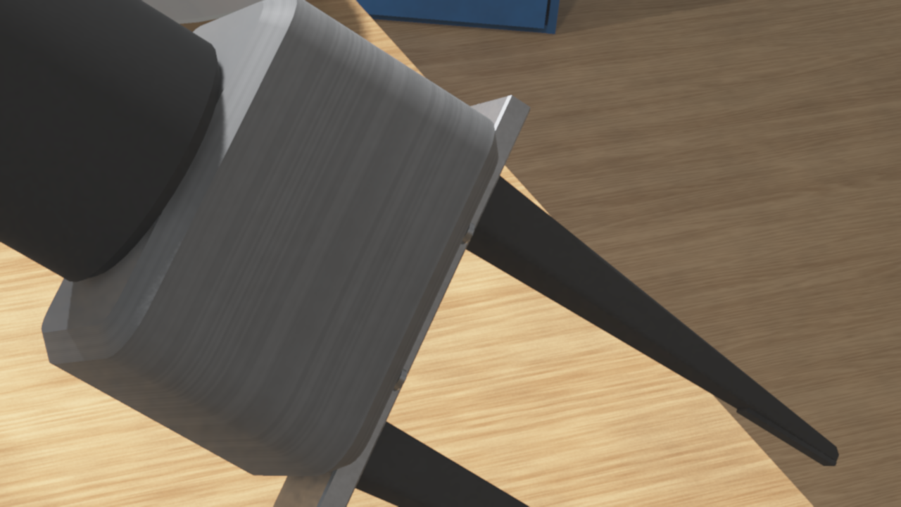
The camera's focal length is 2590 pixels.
**Question:** Is it the case that the point at <840, 441> is closer to the camera than the point at <211, 1>? Yes or no?
**Answer:** No.

**Question:** Compared with the point at <572, 411>, is the point at <886, 28> farther from the camera? Yes or no?
**Answer:** Yes.

**Question:** So how far away from us is the point at <899, 477> in this picture? Use m.
**Answer:** The depth of the point at <899, 477> is 2.36 m.

**Question:** What is the Euclidean distance between the point at <572, 411> and the point at <840, 441>? Use m.
**Answer:** From the point at <572, 411> to the point at <840, 441> it is 1.59 m.

**Question:** Find which of the point at <770, 336> and the point at <162, 1> lies farther from the camera.
**Answer:** Seen from the camera, of the point at <770, 336> and the point at <162, 1> the further one is the point at <770, 336>.

